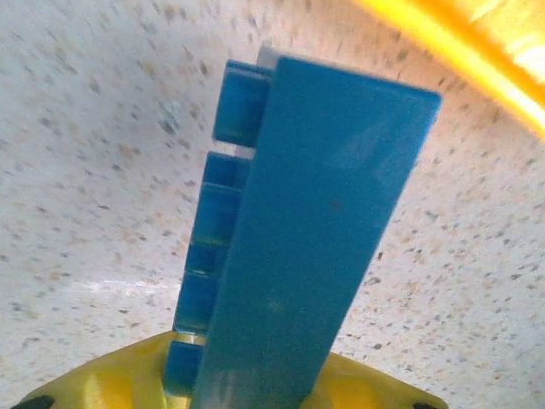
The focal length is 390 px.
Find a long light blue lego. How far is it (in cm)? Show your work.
Pixel: (291, 220)
Endpoints: (192, 235), (363, 272)
Size in the image = sqrt((363 - 192)^2 + (272 - 235)^2) = 175 px
Real size ≈ 2.7 cm
Distance from the camera = focal length * real size / size in the image = 390 * 2.7 / 175 = 6.0 cm
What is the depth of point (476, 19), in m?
0.09
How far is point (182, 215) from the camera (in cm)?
14.2
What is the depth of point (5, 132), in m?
0.12
